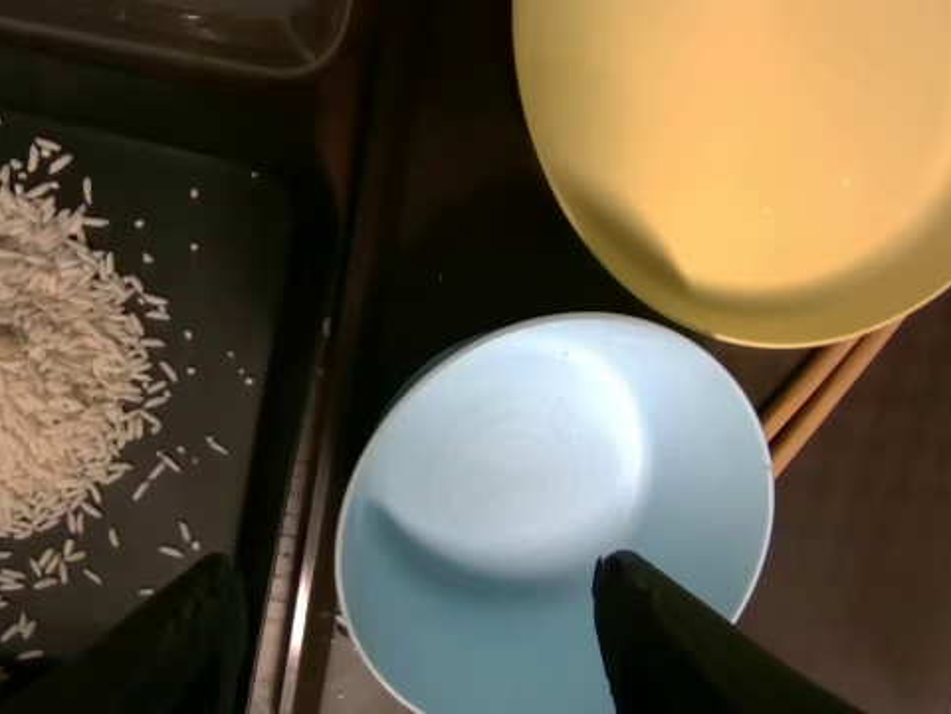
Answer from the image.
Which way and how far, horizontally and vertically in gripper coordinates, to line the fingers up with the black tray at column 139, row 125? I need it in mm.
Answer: Left 72 mm / up 53 mm.
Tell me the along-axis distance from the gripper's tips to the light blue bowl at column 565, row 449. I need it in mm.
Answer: Approx. 104 mm.
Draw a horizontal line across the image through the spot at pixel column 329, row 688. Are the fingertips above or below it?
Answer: Above.
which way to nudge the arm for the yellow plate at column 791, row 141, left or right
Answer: Right.
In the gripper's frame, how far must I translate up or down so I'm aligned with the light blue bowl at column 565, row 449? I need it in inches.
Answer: Down 1.8 in.
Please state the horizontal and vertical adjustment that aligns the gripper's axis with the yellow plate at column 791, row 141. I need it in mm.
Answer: Right 120 mm / up 45 mm.
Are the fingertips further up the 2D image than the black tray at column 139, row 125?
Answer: No.
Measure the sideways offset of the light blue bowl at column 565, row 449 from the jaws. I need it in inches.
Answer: Right 1.9 in.
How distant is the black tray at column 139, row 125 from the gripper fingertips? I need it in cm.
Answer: Approx. 14.0 cm.
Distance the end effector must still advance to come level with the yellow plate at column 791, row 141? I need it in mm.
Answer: Approx. 142 mm.
